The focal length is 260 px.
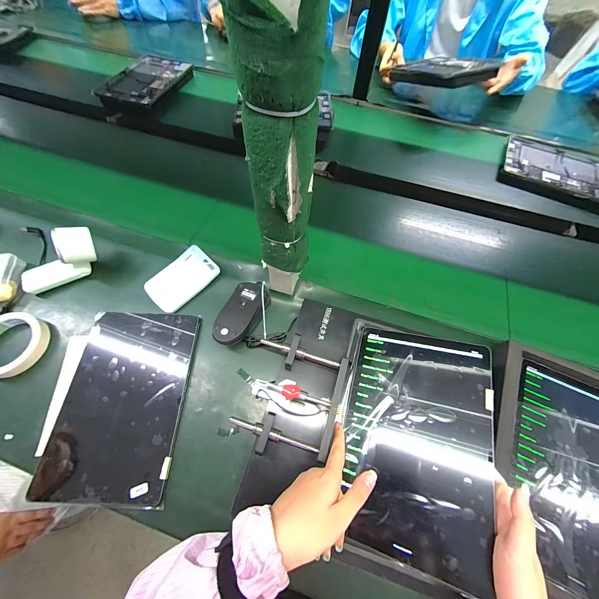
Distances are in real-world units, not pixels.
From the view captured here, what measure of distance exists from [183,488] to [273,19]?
467 mm

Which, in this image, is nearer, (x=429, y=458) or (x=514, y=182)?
(x=429, y=458)

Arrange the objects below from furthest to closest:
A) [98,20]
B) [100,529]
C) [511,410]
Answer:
[98,20] > [100,529] > [511,410]

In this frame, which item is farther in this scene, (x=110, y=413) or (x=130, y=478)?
(x=110, y=413)

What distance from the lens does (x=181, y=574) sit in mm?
242

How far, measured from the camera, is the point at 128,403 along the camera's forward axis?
0.37 m

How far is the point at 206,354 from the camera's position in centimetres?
41.9

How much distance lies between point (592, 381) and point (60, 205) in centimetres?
103.7

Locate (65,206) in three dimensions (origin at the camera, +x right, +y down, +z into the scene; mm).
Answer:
(-508, -202, 561)

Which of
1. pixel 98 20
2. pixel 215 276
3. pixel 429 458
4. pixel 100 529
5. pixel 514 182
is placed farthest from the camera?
pixel 98 20

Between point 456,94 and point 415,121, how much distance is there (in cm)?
41.3

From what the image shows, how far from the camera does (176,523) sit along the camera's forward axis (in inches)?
12.55

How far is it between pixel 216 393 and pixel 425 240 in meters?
0.50

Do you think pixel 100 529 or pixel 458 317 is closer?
pixel 458 317

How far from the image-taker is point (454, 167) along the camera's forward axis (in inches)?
26.94

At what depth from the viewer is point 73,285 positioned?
45.5 cm

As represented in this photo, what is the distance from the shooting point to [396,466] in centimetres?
31.0

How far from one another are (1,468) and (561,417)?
3.069ft

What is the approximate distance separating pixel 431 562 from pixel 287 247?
0.37m

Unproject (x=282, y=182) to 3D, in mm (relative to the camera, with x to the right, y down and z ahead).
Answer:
(-16, -107, 236)

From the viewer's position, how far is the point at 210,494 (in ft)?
1.09

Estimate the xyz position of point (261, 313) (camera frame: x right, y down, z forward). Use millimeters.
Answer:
(-62, 23, 422)

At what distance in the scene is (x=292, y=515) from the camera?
249 millimetres
